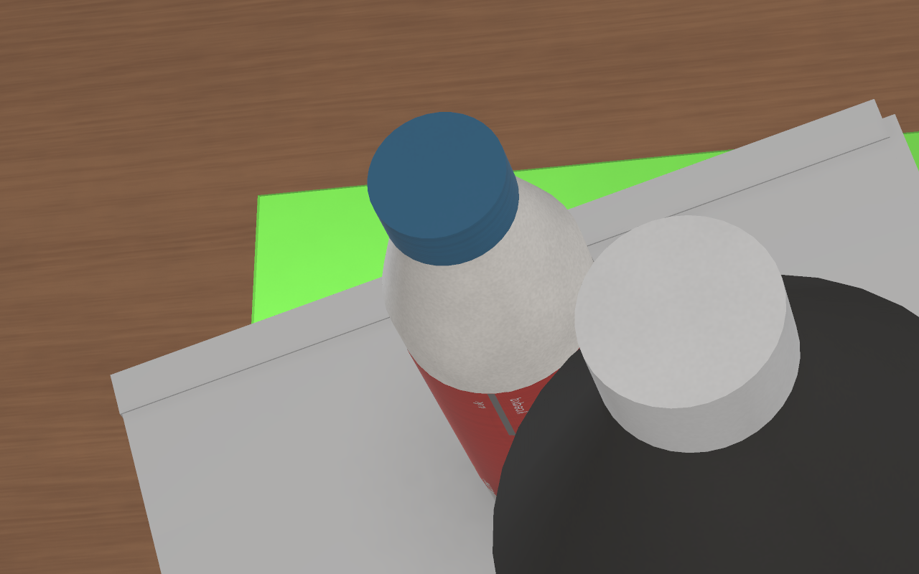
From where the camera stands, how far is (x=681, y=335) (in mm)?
415

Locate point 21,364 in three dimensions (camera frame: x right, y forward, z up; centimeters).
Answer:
(-36.2, 246.1, -6.4)

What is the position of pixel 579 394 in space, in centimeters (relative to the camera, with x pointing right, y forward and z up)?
(1.8, 45.6, -1.7)

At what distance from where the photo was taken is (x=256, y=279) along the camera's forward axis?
1.545 m

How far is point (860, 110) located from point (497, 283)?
177 mm

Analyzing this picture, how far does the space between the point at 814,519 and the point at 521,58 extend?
2.055m

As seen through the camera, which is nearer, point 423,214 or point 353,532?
point 423,214

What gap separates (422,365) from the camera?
2.198ft

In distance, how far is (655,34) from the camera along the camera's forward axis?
96.96 inches

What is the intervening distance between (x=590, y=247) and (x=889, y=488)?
0.336 metres

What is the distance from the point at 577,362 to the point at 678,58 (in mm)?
1986

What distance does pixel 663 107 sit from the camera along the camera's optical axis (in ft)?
7.976

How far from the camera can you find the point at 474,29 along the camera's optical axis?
2505 millimetres

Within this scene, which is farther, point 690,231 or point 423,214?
point 423,214

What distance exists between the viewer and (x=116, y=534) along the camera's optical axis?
7.780 feet

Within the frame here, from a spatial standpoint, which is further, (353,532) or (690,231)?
(353,532)

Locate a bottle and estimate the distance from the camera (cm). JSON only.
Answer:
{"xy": [475, 276], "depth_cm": 63.5}

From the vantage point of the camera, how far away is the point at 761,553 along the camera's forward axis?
0.440m
